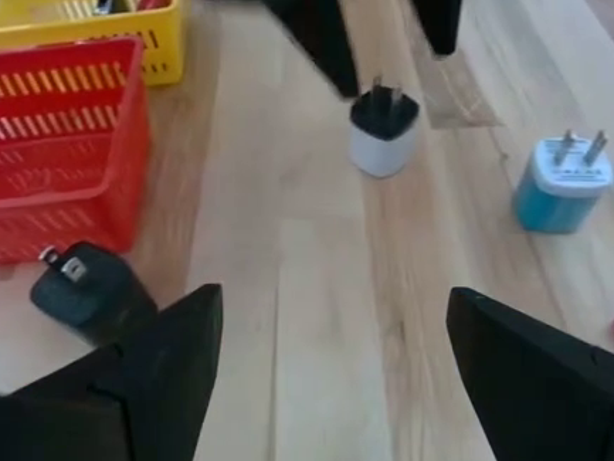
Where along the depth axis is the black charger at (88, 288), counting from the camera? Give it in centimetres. 17 cm.
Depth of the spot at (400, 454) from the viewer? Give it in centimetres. The spot at (400, 454) sits about 17 cm away.
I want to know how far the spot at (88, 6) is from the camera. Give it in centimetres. Maybe 35 cm.
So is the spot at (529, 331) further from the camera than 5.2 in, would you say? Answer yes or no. no
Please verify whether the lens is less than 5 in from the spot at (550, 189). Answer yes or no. no
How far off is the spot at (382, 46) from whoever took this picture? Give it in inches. Its depth is about 13 in.
